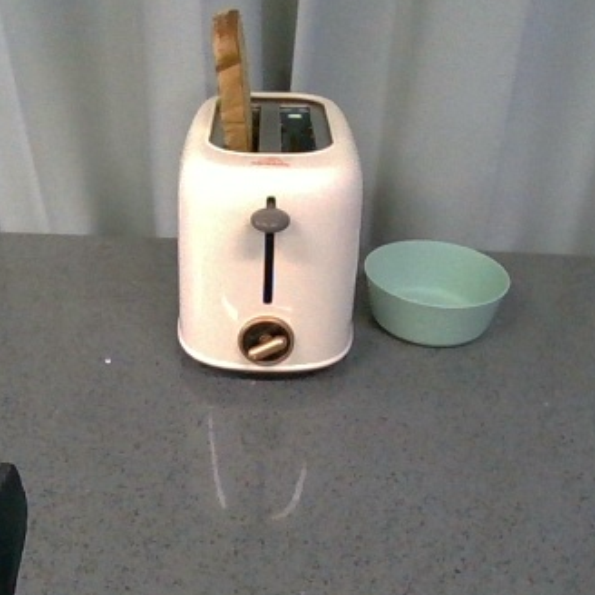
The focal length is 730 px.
<question>would 20 centimeters of forward travel leave the gripper short of the cream toaster near (269,214)</question>
<answer>Yes.</answer>
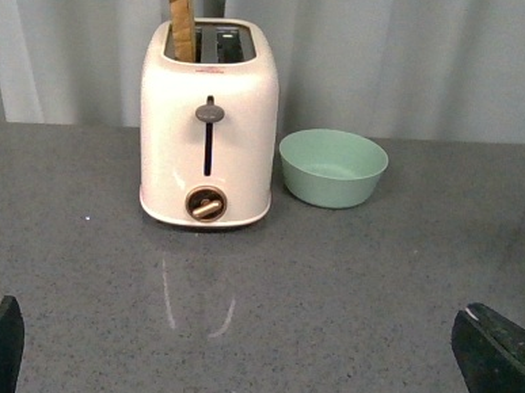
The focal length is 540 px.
<question>would 20 centimeters of forward travel leave the gripper short of the cream toaster near (208,110)</question>
<answer>Yes.</answer>
